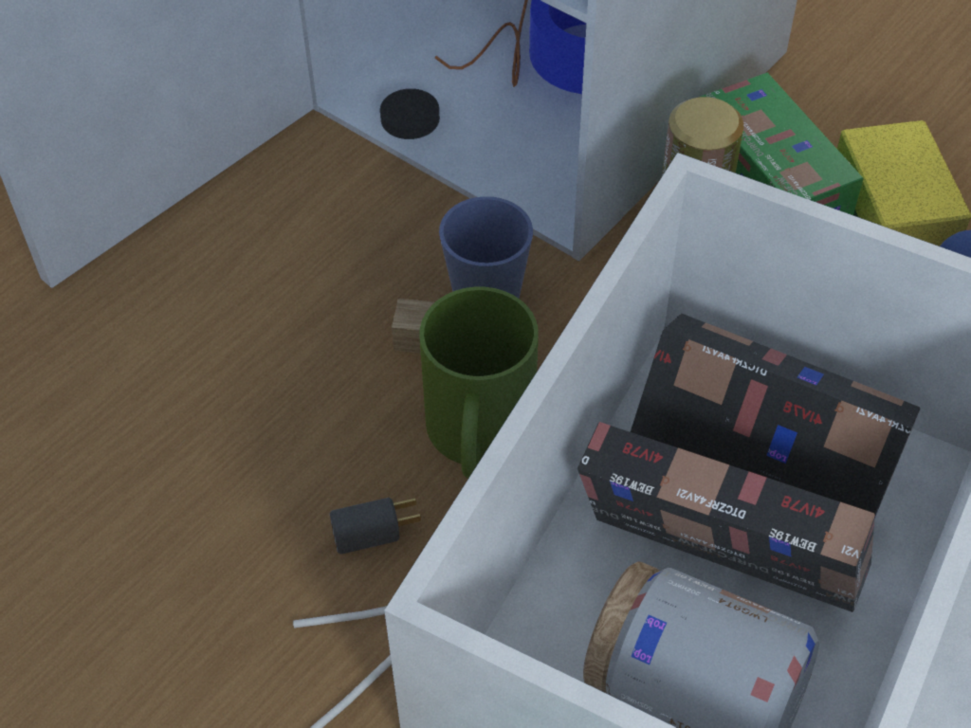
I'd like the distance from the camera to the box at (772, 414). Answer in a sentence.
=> It's 0.939 metres away.
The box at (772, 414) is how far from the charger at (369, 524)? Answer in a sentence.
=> I'd say 0.273 metres.
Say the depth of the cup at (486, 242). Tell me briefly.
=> Around 1.080 metres.
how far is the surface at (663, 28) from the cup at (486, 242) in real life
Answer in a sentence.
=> My estimate is 0.201 metres.
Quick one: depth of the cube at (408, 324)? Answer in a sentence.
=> It's about 1.049 metres away.
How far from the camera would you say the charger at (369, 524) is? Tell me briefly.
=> Looks like 0.944 metres.
